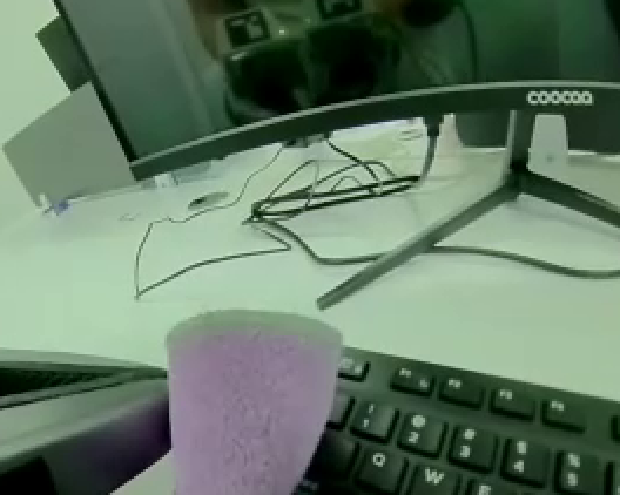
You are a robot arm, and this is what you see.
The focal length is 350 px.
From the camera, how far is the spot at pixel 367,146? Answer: 54.9 centimeters
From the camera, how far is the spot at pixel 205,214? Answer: 47.6 centimeters
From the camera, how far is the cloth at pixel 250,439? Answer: 8.5 centimeters
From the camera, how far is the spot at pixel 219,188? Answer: 56.0 centimeters
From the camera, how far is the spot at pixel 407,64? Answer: 21.7 centimeters
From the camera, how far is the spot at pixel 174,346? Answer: 9.9 centimeters
